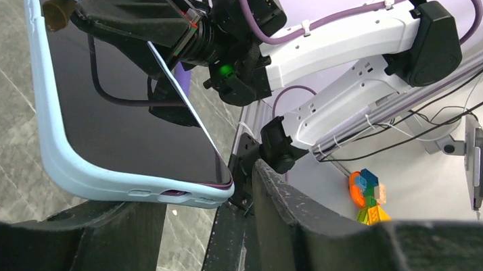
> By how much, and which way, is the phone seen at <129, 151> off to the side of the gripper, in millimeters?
left 25
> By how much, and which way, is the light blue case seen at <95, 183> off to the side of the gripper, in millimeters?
left 29
